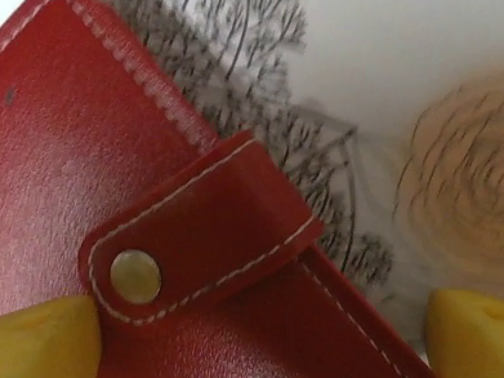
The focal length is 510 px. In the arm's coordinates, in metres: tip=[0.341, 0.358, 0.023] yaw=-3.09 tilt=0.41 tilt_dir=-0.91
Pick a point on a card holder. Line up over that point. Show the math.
Card holder: at (34, 190)
Going straight down, the gripper lands at: (262, 316)
Error right in the picture ≈ -0.043 m
Error up in the picture ≈ 0.024 m
Picture right, in the arm's axes = (cos(yaw), sin(yaw)) = (cos(-3.09), sin(-3.09)) = (-0.999, -0.052)
Picture up, in the arm's axes = (-sin(yaw), cos(yaw)) = (0.052, -0.999)
Move = error right × picture right + error up × picture up = -0.043 × (-0.999, -0.052) + 0.024 × (0.052, -0.999) = (0.044, -0.022) m
Goal = tip + move = (0.341, 0.358) + (0.044, -0.022) = (0.385, 0.336) m
Length of the move = √(0.044² + (-0.022)²) = 0.049 m
Lined up to begin with (within 0.02 m)? 0.049 ≥ 0.02, so no
